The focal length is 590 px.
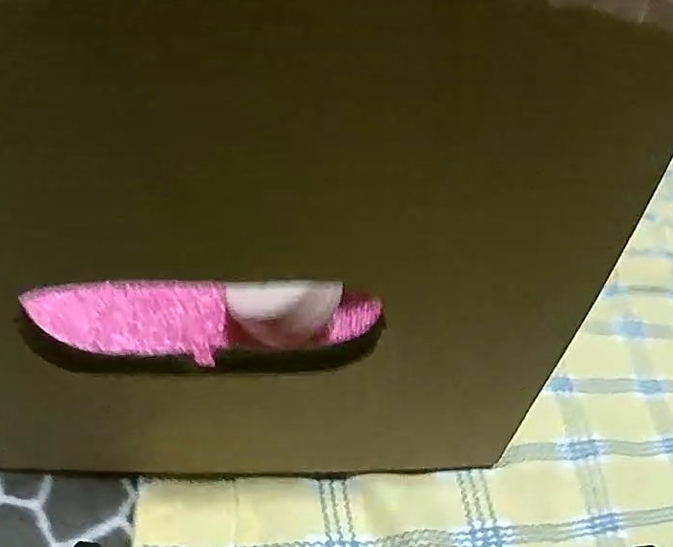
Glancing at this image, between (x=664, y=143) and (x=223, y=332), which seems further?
(x=223, y=332)

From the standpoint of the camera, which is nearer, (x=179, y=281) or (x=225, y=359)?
(x=179, y=281)

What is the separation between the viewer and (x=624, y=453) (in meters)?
0.190

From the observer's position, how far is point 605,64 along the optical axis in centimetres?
8.3

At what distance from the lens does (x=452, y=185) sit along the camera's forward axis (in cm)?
9.8

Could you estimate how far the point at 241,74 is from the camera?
0.080 meters

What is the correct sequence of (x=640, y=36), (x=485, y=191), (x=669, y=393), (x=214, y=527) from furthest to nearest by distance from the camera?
(x=669, y=393)
(x=214, y=527)
(x=485, y=191)
(x=640, y=36)

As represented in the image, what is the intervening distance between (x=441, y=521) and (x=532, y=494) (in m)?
0.034

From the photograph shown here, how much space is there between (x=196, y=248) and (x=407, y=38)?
0.051 m

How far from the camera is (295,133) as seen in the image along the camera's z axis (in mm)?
88

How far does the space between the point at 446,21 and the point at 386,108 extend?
0.016 metres

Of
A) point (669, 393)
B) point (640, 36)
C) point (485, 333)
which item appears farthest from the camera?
point (669, 393)

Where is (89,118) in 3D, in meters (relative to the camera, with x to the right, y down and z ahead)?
(-0.037, -0.024, 0.081)

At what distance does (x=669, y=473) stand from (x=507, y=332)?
119 mm

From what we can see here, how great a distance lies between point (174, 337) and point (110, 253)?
73 mm

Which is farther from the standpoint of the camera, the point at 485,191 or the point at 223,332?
the point at 223,332

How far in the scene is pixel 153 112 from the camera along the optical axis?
0.270ft

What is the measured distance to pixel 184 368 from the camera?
12.9 centimetres

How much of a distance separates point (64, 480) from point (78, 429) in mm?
37

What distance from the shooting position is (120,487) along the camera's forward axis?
0.166 meters

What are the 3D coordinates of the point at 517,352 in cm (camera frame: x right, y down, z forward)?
(4.3, 1.8, 13.5)

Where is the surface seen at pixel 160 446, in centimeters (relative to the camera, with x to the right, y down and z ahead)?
(-4.9, 4.6, 15.2)

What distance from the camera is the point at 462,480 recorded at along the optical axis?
6.95 inches
